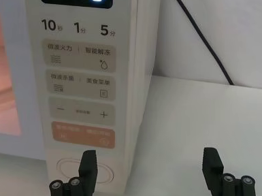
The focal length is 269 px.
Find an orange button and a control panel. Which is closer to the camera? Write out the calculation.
Orange button: at (82, 138), depth ≈ 24.4 cm
Control panel: at (79, 60), depth ≈ 20.9 cm
Depths: 20.9 < 24.4
Answer: control panel
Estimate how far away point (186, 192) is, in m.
0.30
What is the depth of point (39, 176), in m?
0.31
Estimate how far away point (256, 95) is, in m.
0.49
